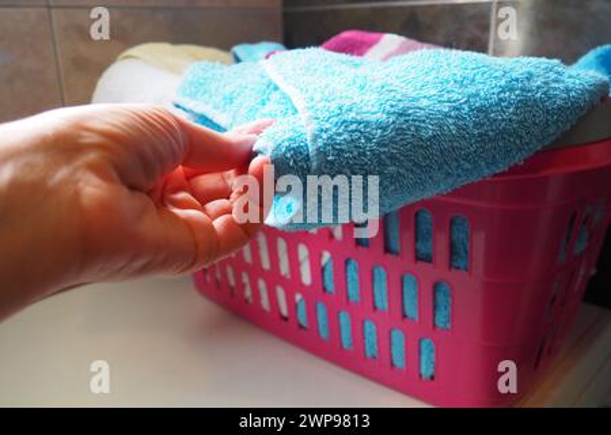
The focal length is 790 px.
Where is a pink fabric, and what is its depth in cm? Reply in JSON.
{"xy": [374, 44], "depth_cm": 95.7}
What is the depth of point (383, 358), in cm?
86.8
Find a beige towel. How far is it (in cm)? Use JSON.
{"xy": [175, 55], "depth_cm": 101.9}
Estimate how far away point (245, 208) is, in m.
0.657
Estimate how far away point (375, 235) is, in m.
0.816
